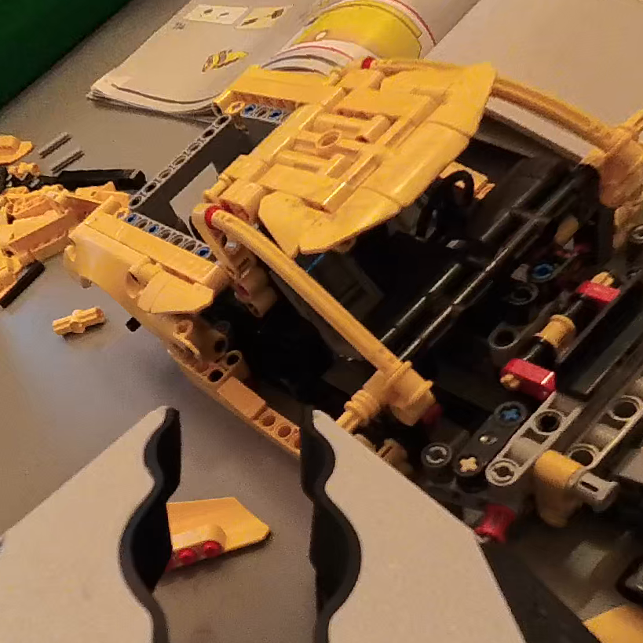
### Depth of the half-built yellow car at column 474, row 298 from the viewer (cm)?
The depth is 16.5 centimeters.

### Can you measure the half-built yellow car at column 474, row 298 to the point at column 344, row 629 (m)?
approx 0.105 meters

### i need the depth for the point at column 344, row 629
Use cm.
Estimated at 7.4 centimeters.

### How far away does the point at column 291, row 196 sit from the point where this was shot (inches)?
Estimated at 6.9 inches.

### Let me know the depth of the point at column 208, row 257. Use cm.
It's about 21.4 centimeters away.

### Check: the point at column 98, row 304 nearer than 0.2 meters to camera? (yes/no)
no

